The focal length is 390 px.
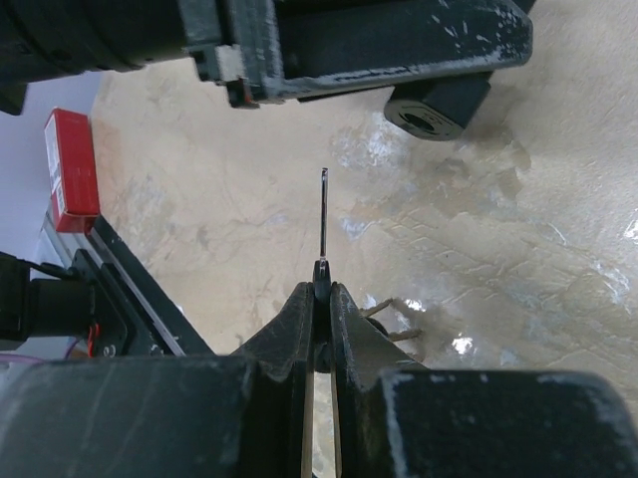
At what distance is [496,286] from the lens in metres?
0.180

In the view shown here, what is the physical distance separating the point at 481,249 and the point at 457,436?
0.170 m

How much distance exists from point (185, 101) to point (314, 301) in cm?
34.9

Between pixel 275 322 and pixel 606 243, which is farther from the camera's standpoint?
pixel 606 243

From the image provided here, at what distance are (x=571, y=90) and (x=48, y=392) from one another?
0.207 m

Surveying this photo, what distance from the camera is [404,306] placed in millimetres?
209

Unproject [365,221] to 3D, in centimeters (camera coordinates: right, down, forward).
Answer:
(2.3, -1.4, 23.3)

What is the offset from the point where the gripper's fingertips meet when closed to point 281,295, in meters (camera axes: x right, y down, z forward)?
(-0.030, 0.017, 0.121)

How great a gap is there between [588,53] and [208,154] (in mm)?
290

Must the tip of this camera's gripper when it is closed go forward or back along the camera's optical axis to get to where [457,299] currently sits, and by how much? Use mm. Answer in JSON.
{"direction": "forward", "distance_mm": 42}

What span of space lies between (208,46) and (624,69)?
0.164 metres

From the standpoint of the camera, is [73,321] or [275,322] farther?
[73,321]

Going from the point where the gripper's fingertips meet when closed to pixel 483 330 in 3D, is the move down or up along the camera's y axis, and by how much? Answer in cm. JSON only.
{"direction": "down", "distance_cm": 2.2}

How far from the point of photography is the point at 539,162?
0.175m

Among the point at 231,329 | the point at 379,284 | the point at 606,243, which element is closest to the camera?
the point at 606,243

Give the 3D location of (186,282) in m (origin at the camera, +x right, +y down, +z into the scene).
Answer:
(-0.125, 0.033, 0.350)

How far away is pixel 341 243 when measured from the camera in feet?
0.795

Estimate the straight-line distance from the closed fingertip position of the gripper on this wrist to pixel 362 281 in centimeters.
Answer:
8.2

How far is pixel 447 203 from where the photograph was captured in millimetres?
201

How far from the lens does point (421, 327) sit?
0.661 feet

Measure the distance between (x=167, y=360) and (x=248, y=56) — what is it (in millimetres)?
87

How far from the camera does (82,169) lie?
0.526m

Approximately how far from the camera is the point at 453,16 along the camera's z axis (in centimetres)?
11.3

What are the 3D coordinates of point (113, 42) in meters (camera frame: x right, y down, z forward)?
(-0.072, -0.068, 0.130)

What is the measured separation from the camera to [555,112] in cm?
17.4

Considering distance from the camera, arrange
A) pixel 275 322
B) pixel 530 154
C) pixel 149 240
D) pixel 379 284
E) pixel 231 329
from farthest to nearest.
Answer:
1. pixel 149 240
2. pixel 231 329
3. pixel 379 284
4. pixel 530 154
5. pixel 275 322
